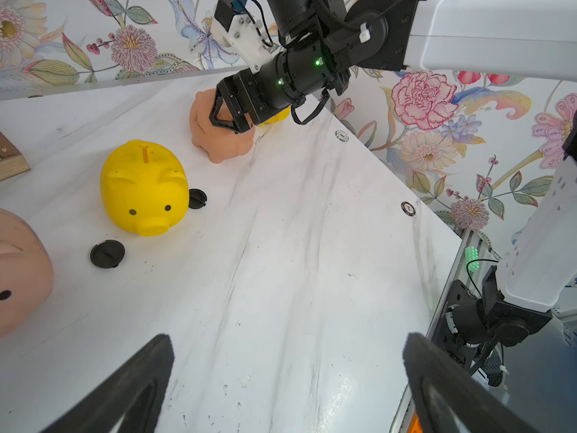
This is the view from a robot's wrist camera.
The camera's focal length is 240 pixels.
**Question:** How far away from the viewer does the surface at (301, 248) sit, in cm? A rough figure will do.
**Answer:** ~43 centimeters.

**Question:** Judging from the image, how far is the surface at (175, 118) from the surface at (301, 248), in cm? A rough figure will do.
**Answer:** ~34 centimeters.

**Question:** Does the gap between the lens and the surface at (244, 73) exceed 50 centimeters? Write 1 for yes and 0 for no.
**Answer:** 0

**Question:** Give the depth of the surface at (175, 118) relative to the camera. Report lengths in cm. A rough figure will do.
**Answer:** ~47 centimeters.

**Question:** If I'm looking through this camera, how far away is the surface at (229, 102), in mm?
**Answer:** ~318 millimeters.

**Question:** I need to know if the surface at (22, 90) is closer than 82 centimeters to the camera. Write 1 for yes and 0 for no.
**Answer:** 1

